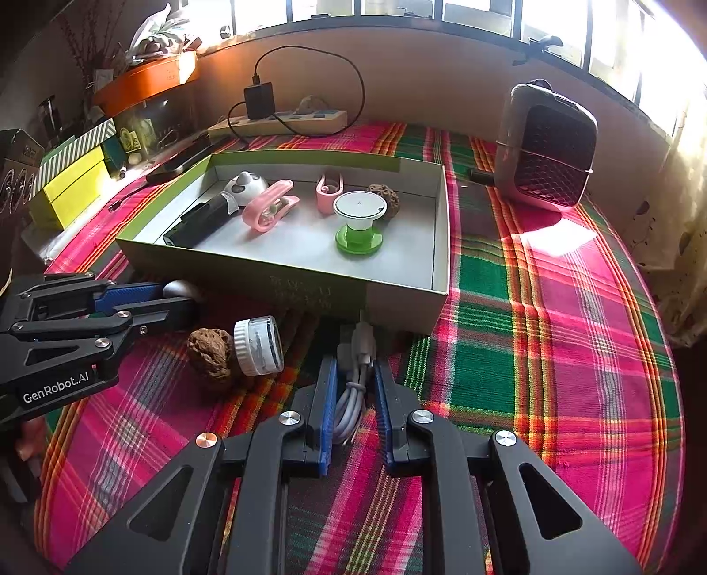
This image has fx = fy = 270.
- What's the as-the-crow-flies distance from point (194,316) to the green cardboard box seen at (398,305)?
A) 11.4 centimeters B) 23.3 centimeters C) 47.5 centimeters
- A)
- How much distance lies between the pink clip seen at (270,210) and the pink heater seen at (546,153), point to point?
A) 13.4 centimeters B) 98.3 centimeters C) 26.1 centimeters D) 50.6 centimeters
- C)
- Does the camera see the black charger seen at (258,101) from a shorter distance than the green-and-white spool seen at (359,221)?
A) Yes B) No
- B)
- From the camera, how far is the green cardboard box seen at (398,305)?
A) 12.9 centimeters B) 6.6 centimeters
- A)
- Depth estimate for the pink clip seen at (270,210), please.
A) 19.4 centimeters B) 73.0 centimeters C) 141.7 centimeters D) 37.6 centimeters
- A)
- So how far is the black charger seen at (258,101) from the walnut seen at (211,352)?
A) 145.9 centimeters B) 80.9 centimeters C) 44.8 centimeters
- C)
